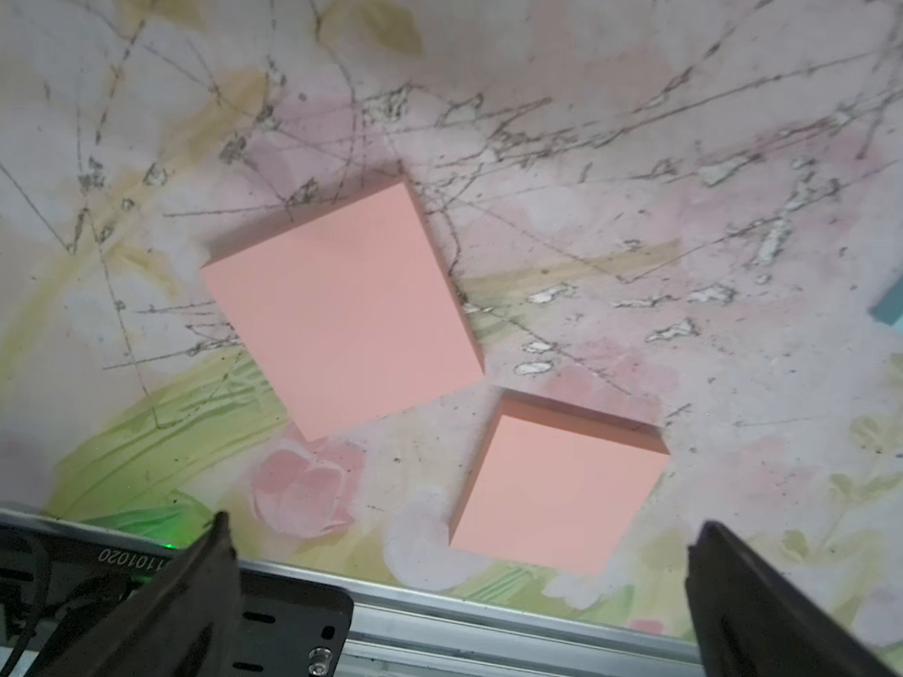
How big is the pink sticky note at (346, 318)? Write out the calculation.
Physical size ≈ 7.7 cm
Opposite edges: (253, 358), (446, 277)
Apparent size = √((446 − 253)² + (358 − 277)²) = 209 px
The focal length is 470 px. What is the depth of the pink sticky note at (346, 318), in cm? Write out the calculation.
Depth = focal length × physical size / apparent size = 470 × 7.7 / 209 = 17.3 cm
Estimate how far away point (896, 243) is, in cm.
17.3
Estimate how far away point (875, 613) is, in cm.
26.5
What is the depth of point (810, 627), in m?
0.07
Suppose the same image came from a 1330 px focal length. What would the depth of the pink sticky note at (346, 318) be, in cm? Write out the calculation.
Depth = focal length × physical size / apparent size = 1330 × 7.7 / 209 = 49.0 cm
